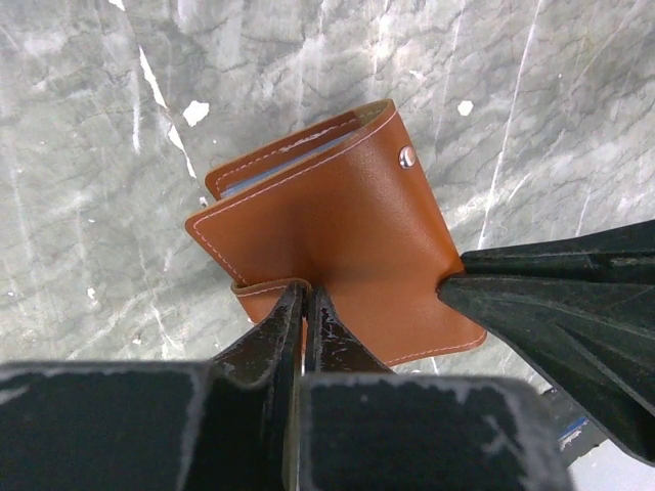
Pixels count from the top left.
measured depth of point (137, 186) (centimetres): 13.3
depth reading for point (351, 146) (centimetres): 11.4
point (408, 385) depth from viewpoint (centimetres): 3.8
